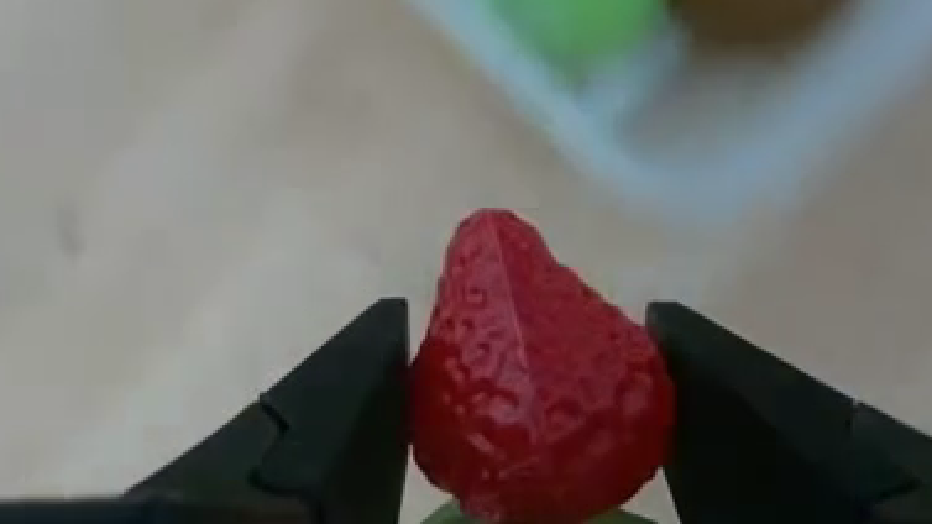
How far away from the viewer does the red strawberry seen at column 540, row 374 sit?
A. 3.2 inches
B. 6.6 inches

A.

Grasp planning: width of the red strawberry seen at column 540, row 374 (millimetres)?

29 millimetres

